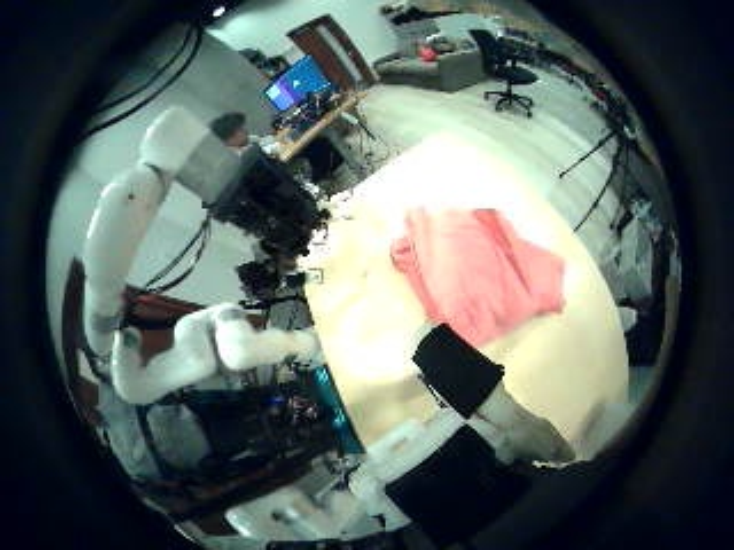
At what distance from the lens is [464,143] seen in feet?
1.484

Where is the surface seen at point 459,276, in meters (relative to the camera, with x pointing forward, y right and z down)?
(0.327, 0.204, 0.012)

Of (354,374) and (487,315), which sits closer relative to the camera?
(487,315)

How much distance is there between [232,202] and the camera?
0.161 meters

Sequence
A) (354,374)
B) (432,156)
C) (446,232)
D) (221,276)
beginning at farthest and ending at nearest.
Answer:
(221,276) > (432,156) > (354,374) > (446,232)

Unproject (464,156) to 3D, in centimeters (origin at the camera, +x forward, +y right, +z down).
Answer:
(43.9, 33.3, -36.5)

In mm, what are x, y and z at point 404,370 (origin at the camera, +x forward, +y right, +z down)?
(364, 103, 234)

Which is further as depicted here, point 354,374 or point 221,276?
point 221,276

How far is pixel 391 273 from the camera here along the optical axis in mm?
453

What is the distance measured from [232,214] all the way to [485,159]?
0.651 metres

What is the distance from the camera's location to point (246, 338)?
312mm

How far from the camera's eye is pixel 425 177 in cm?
48.7

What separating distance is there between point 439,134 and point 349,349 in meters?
0.811

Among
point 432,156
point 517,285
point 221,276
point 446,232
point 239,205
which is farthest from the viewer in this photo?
point 221,276

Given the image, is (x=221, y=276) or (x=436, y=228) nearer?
(x=436, y=228)

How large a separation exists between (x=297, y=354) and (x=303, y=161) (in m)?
1.622

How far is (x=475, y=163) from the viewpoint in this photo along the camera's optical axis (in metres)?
0.415

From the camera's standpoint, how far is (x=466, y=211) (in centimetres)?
34.2

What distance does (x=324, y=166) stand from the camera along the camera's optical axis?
192.5 centimetres

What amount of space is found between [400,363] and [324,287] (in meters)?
0.319

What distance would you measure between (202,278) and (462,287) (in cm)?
192.3

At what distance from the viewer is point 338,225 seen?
0.604 metres

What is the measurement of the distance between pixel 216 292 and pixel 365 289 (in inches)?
64.75
